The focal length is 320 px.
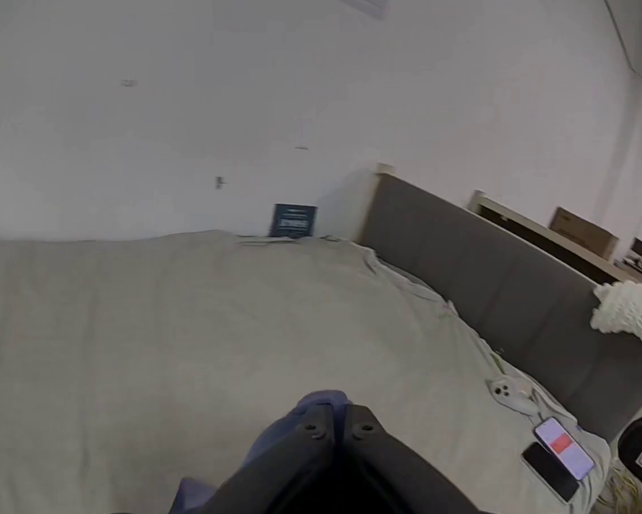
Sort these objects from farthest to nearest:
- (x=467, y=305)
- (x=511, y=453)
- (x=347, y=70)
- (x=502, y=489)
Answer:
(x=347, y=70), (x=467, y=305), (x=511, y=453), (x=502, y=489)

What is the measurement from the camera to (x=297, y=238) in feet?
3.958

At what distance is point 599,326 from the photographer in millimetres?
466

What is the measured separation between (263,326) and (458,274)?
574 mm

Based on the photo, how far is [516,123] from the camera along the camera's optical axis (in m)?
1.622

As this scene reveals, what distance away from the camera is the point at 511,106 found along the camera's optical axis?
153.3cm

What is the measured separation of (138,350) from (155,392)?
0.103 metres

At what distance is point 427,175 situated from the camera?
1.472 meters

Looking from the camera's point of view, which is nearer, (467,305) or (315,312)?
(315,312)

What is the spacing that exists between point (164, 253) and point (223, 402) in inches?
21.29

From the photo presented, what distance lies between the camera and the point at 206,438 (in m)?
0.403

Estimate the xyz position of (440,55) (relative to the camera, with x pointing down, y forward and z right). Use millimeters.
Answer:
(-894, 1167, 509)

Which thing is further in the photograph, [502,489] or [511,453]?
[511,453]

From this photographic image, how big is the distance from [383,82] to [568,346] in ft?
3.600

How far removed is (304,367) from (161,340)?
0.282 meters

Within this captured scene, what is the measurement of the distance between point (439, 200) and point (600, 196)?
4262mm

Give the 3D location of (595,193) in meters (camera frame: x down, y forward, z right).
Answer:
(-0.884, 3.130, 3.602)

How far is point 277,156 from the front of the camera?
1.078 m

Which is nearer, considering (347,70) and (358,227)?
(347,70)

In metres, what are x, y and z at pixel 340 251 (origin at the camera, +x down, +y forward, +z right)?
(-0.022, 1.157, 0.071)

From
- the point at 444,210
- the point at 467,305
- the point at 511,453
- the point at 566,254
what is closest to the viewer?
the point at 511,453

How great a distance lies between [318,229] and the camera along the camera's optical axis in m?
1.309

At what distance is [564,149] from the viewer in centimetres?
210.3
